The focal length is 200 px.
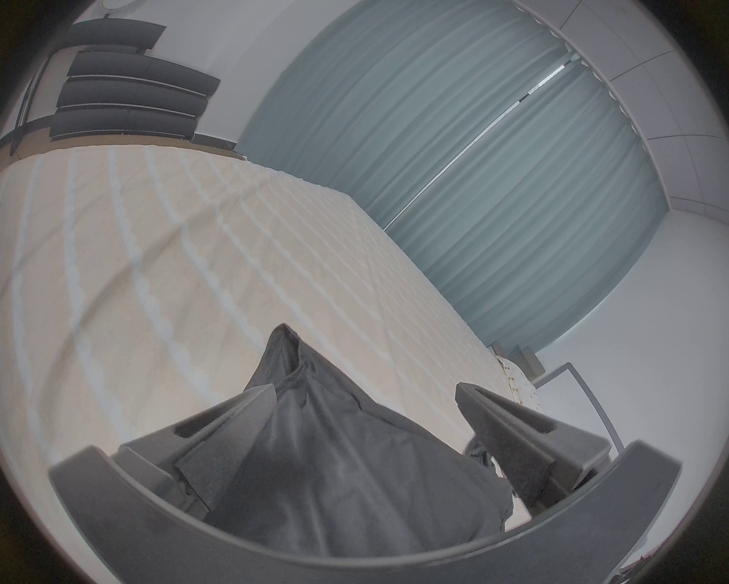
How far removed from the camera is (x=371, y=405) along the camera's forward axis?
23.5 centimetres

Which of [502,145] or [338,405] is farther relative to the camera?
[502,145]

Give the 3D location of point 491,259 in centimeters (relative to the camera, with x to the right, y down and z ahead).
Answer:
(89.9, -23.1, 121.8)

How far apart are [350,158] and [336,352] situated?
1476 millimetres

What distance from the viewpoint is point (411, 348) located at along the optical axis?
43.1 cm

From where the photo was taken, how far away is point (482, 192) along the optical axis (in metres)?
1.103

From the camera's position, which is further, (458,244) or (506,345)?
(506,345)

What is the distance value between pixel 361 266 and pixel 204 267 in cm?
38.2

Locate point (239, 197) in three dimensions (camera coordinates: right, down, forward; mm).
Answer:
(-252, -193, 337)

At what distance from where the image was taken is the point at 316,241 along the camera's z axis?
0.448m

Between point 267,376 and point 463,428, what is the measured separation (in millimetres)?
420

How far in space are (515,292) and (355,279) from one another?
1394 mm

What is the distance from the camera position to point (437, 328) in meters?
0.645

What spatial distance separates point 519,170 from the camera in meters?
0.973

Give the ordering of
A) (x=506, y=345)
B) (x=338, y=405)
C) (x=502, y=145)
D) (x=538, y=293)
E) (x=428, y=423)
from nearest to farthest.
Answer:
(x=338, y=405)
(x=428, y=423)
(x=502, y=145)
(x=538, y=293)
(x=506, y=345)

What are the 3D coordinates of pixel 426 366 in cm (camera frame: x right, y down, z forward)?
(14.7, 17.1, 42.5)

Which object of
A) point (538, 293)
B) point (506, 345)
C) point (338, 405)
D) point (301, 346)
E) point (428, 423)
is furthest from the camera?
point (506, 345)

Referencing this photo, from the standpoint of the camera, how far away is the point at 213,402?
0.128 metres

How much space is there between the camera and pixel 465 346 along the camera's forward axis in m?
0.764

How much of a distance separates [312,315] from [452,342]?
556 mm

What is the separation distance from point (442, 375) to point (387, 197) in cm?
122.4

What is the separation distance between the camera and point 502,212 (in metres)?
1.098
